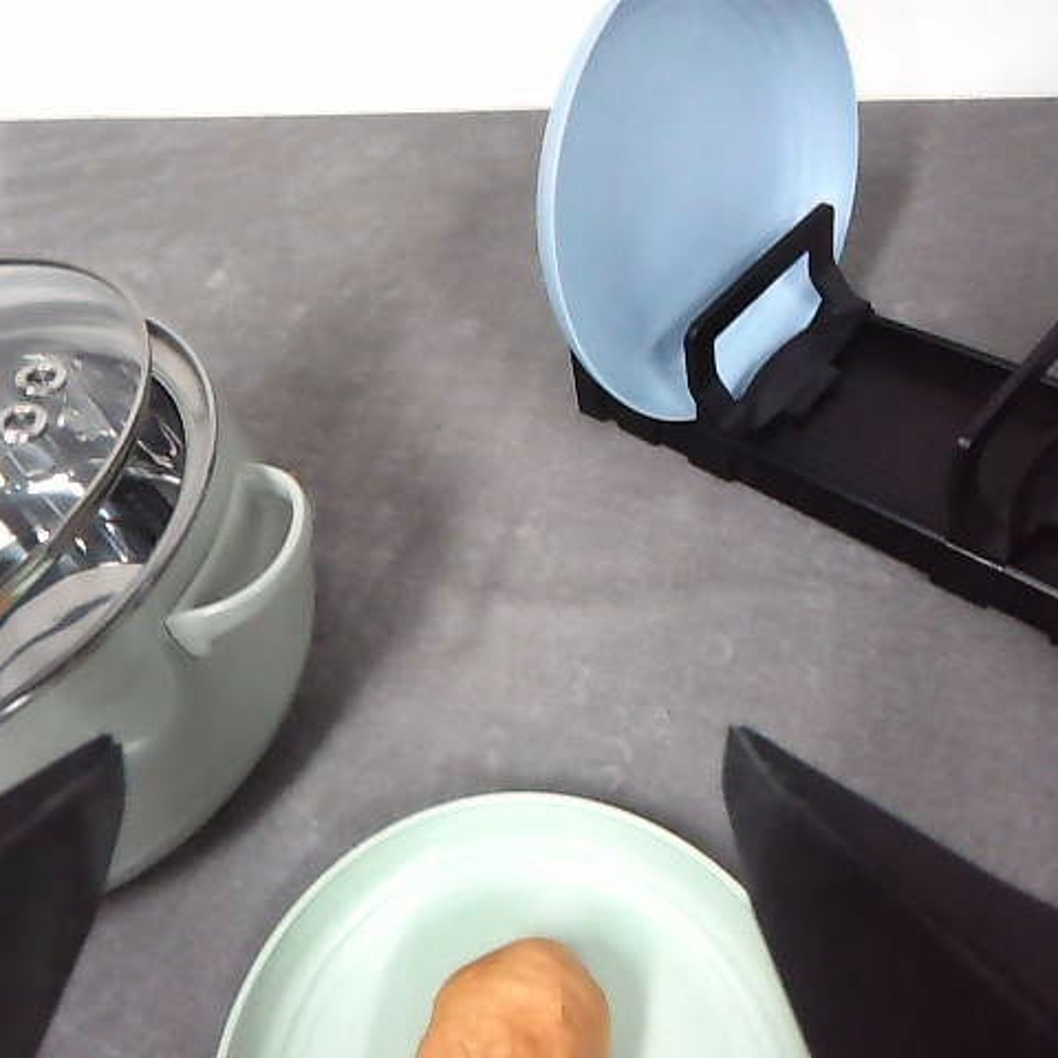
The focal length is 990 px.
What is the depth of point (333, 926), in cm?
36.4
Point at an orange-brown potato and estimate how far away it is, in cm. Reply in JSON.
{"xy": [525, 1001], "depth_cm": 29.7}
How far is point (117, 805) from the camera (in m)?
0.121
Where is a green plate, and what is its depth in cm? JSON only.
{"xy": [472, 876], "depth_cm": 37.1}
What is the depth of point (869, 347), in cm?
49.2
